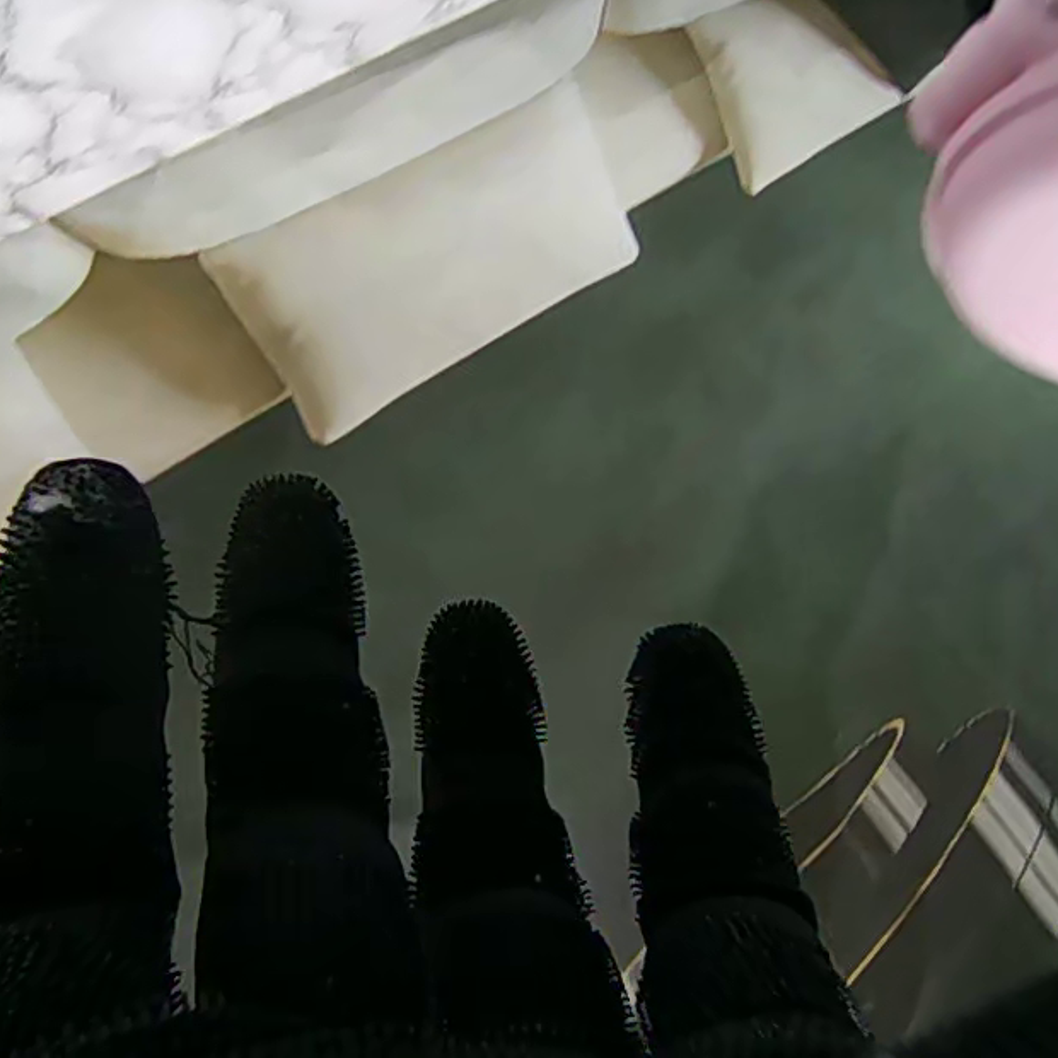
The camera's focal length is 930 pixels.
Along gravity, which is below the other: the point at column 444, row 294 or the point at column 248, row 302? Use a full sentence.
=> The one that's lower is the point at column 248, row 302.
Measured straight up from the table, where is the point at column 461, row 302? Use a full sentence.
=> The point at column 461, row 302 is 5.0 in above the table.
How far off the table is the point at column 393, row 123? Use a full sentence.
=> The point at column 393, row 123 is 0.0 in above the table.
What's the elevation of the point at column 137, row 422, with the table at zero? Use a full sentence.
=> Measured up from the table, the point at column 137, row 422 is at 3.4 in.
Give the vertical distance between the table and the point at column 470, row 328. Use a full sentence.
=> The point at column 470, row 328 is 5.8 in above the table.
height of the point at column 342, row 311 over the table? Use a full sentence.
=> Measured up from the table, the point at column 342, row 311 is at 3.6 in.
